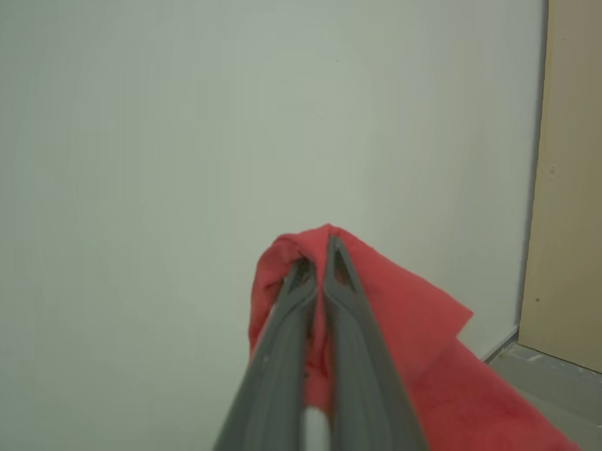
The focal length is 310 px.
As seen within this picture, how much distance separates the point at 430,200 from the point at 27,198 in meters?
0.744

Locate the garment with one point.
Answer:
[416, 326]

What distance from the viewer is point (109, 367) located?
0.384 meters

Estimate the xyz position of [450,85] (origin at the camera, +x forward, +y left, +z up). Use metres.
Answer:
(0.771, -0.386, 0.362)

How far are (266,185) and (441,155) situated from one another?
500 millimetres

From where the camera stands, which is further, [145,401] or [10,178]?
[145,401]

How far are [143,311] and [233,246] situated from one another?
0.151 meters

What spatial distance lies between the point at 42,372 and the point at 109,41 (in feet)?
1.307

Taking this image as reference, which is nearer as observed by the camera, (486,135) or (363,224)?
(363,224)

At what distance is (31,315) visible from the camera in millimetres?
341

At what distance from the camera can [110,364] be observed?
1.262 ft

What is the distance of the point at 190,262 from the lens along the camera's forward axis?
44.1cm

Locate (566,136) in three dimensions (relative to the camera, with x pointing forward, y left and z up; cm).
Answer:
(92.1, -85.6, 29.0)

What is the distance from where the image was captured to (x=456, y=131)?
796mm

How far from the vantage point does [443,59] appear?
2.436ft

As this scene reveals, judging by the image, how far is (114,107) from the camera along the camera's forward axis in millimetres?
383

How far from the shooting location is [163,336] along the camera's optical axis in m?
0.421

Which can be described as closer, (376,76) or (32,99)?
(32,99)
